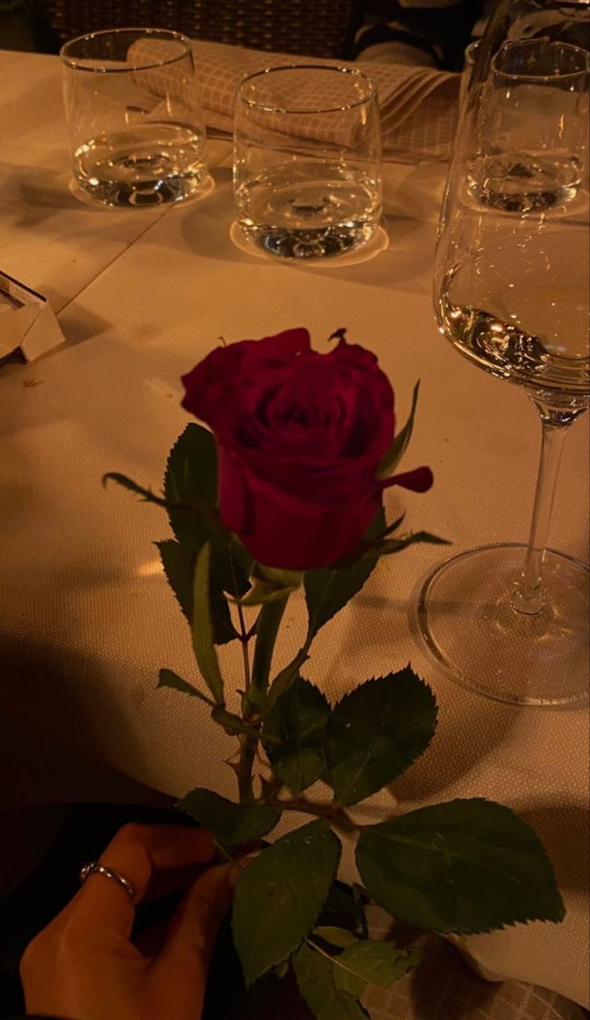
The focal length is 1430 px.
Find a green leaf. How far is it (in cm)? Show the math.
Location: (458, 868)
Edges: (356, 853), (554, 881)
Size in the image = √((554 − 356)² + (881 − 853)²) = 200 px
True size ≈ 6.0 cm
Distance from the camera = focal length × true size / size in the image = 1430 × 6.0 / 200 = 42.9 cm
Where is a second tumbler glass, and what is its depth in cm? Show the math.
Location: (308, 160)
Edges: (303, 66), (309, 256)
Size in the image = √((309 − 303)² + (256 − 66)²) = 190 px
True size ≈ 10.1 cm
Distance from the camera = focal length × true size / size in the image = 1430 × 10.1 / 190 = 76.0 cm
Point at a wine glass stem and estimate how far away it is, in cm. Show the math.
Location: (541, 515)
Edges: (527, 615), (555, 413)
Size in the image = √((555 − 527)² + (615 − 413)²) = 204 px
True size ≈ 7.3 cm
Distance from the camera = focal length × true size / size in the image = 1430 × 7.3 / 204 = 51.2 cm
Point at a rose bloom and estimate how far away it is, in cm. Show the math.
Location: (297, 444)
Edges: (264, 337), (334, 562)
Size in the image = √((334 − 264)² + (562 − 337)²) = 236 px
True size ≈ 6.0 cm
Distance from the camera = focal length × true size / size in the image = 1430 × 6.0 / 236 = 36.4 cm
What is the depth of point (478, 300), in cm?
51.3
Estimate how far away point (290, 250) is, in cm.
74.8
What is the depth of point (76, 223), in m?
0.786
